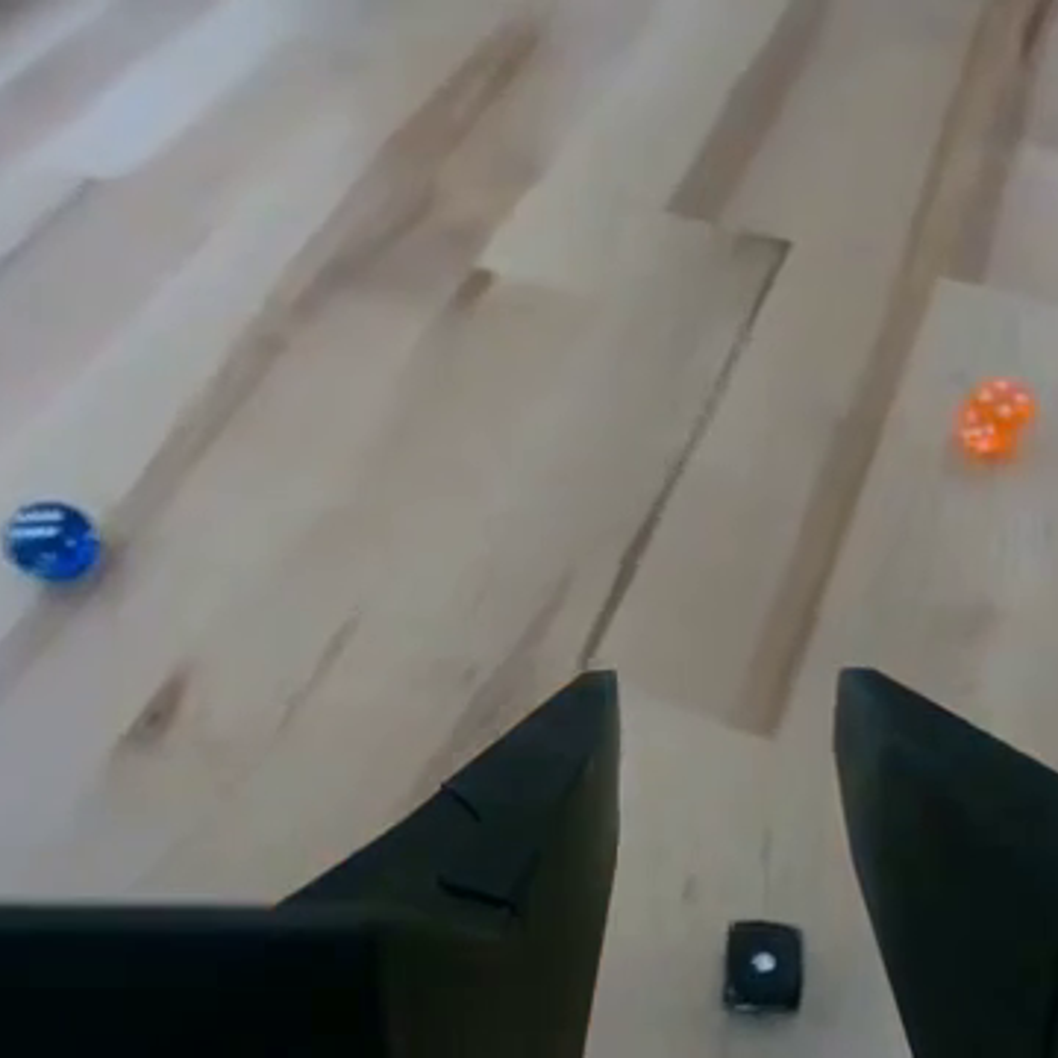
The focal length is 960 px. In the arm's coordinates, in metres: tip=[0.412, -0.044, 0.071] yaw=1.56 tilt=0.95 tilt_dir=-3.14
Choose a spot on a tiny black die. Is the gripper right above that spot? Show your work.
Tiny black die: pixel (762, 965)
Spot straight below the gripper: (713, 896)
Error right in the image ≈ 0.007 m
Error up in the image ≈ -0.015 m
Image right, in the arm's axes = (cos(yaw), sin(yaw)) = (cos(1.56), sin(1.56)) = (0.011, 1.000)
Image up, in the arm's axes = (-sin(yaw), cos(yaw)) = (-1.000, 0.011)
Move = error right × image right + error up × image up = 0.007 × (0.011, 1.000) + (-0.015) × (-1.000, 0.011) = (0.015, 0.007) m
Goal = tip + move = (0.412, -0.044) + (0.015, 0.007) = (0.427, -0.037) m
Length of the move = √(0.015² + 0.007²) = 0.017 m
Lined up (within 0.02 m)? 0.017 < 0.02, so yes
